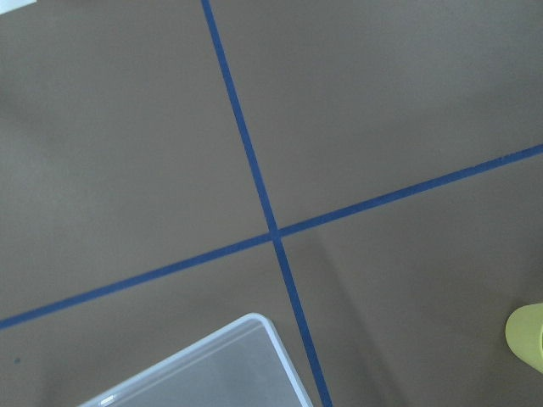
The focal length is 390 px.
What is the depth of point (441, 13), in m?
0.507
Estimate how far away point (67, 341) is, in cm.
45.4
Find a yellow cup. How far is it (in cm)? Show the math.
Location: (524, 322)
Edges: (524, 306), (524, 361)
Span in pixels = 361 − 306 = 55 px
Actual span ≈ 5.2 cm
Distance = focal length × actual span ÷ span in pixels = 390 × 5.2 ÷ 55 = 36.9 cm
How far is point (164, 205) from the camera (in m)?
0.483
